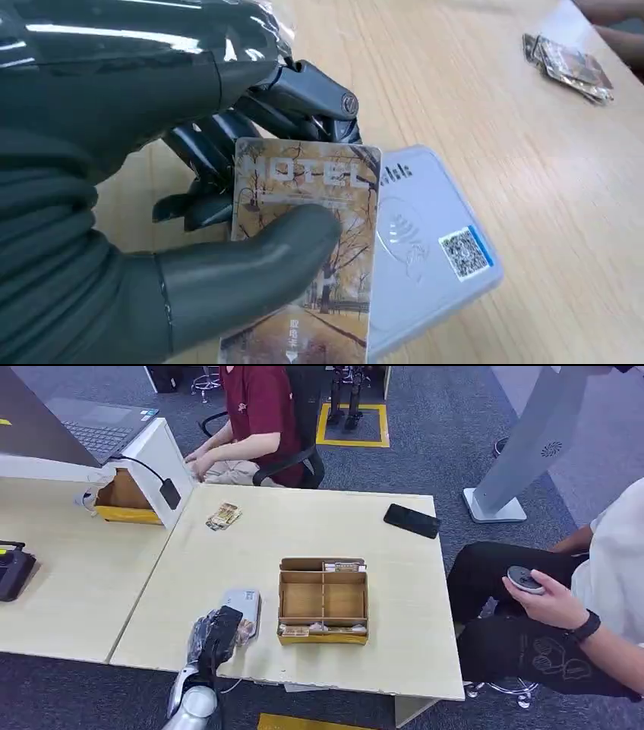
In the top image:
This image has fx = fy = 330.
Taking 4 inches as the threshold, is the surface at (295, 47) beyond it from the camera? yes
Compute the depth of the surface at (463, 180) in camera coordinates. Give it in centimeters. Somewhere near 23.8 centimeters.
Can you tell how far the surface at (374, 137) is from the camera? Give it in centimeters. About 23.7 centimeters from the camera.
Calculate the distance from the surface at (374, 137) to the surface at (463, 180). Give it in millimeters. Around 71 millimeters, point to point.
